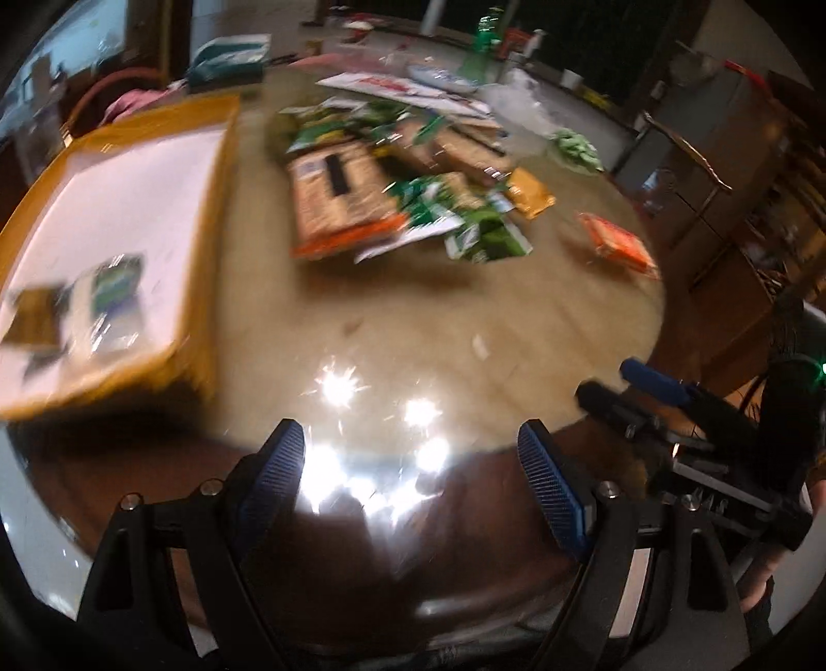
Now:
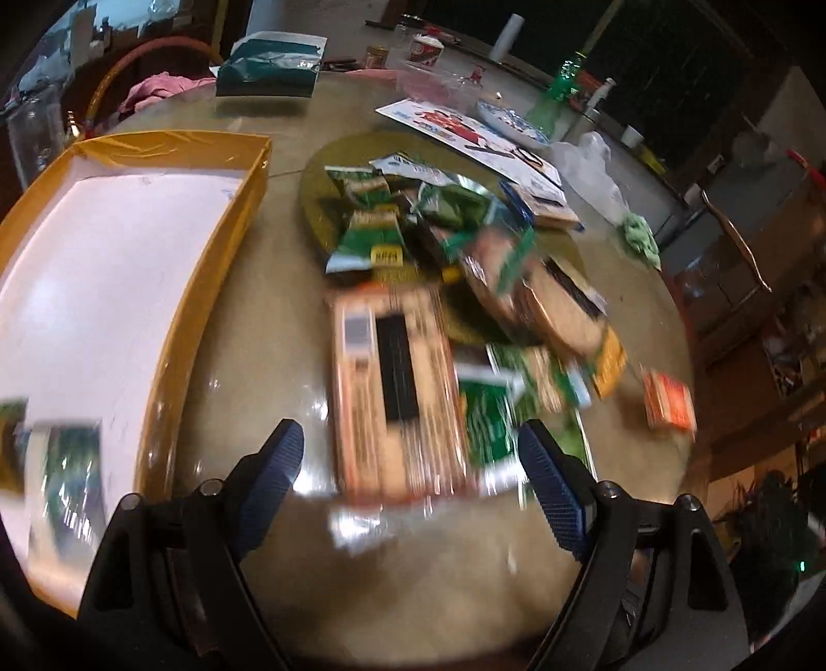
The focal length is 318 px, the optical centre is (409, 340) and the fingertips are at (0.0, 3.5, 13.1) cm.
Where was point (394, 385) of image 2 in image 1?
[334, 182]
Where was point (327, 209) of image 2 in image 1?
[286, 138]
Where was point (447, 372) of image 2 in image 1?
[371, 170]
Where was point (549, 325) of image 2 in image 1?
[457, 157]
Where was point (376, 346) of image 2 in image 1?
[322, 169]
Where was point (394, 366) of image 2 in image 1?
[334, 174]
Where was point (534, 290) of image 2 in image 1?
[441, 139]
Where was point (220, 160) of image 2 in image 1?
[202, 120]
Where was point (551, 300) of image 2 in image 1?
[456, 143]
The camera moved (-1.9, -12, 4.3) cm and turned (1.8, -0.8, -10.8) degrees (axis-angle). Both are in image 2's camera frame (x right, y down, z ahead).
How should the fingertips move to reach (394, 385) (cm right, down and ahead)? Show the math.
Same point in image 1: (334, 182)
Lens distortion: too large to triangulate
Depth ≈ 13.7 cm
Right of the camera = (x - centre x) · depth / focal length = (394 - 409) · 13.7 / 318 = -0.6 cm
Down from the camera = (y - centre y) · depth / focal length = (385 - 340) · 13.7 / 318 = 1.9 cm
Offset = (right, down, depth) - fingertips = (-0.6, 1.9, 13.7) - (0.0, 3.5, 13.1) = (-0.6, -1.6, 0.6) cm
Between the fingers? maybe
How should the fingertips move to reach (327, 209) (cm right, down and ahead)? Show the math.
Same point in image 1: (286, 138)
Lens distortion: too large to triangulate
Depth ≈ 23.0 cm
Right of the camera ≈ -6.5 cm
Down from the camera ≈ -10.3 cm
Offset = (right, down, depth) - fingertips = (-6.5, -10.3, 23.0) - (0.0, 3.5, 13.1) = (-6.5, -13.8, 9.9) cm
Between the fingers? no
